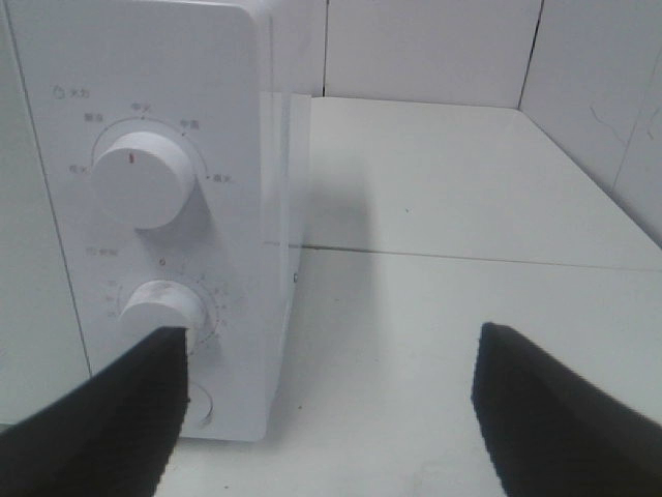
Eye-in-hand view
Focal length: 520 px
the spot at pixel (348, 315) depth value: 43.6 centimetres
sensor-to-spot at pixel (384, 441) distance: 32.8 centimetres
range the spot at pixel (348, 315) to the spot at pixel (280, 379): 9.2 centimetres
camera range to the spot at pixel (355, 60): 97.8 centimetres
